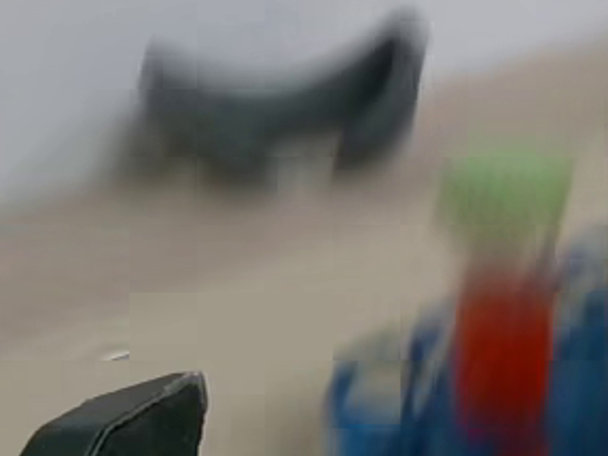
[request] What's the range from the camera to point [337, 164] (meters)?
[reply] About 0.583 meters from the camera.
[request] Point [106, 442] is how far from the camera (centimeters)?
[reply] It's 7.5 centimeters away.
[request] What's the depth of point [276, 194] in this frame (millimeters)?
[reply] Roughly 561 millimeters from the viewpoint.
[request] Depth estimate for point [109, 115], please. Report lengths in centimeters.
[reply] That's 57.2 centimeters.
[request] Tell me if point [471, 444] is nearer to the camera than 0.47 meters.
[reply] Yes
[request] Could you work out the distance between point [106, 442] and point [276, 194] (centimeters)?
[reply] Best guess: 48.8 centimeters.
